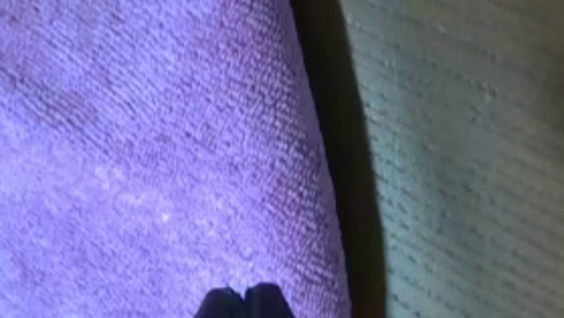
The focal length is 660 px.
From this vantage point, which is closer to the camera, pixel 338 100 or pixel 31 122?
pixel 338 100

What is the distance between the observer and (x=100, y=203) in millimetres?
185

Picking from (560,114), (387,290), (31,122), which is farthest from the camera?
(31,122)

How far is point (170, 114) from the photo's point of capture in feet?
0.56

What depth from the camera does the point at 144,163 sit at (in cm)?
17.6

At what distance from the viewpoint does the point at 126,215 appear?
183 millimetres

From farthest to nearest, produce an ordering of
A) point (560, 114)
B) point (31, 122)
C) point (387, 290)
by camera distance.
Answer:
point (31, 122) > point (387, 290) > point (560, 114)

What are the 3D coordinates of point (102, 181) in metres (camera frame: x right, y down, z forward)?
(-0.051, 0.006, 0.183)

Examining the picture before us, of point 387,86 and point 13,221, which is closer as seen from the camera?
point 387,86

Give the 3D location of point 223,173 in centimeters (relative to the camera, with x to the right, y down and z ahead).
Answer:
(-1.5, 0.3, 16.7)

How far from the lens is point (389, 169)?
0.16m

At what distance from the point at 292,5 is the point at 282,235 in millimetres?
57

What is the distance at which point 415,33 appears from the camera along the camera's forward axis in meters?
0.15

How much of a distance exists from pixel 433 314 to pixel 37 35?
12.9 cm

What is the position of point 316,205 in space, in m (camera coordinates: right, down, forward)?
(0.008, 0.011, 0.160)

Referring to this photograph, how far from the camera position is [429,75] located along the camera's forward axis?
15.1 cm

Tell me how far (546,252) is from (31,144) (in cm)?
13.9

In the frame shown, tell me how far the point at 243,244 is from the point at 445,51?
0.225 ft

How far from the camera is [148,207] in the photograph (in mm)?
179

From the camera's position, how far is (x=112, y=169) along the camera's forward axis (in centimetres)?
18.0

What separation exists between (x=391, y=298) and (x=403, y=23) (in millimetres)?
67

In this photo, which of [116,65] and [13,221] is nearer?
[116,65]

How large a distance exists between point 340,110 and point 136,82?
0.06 metres
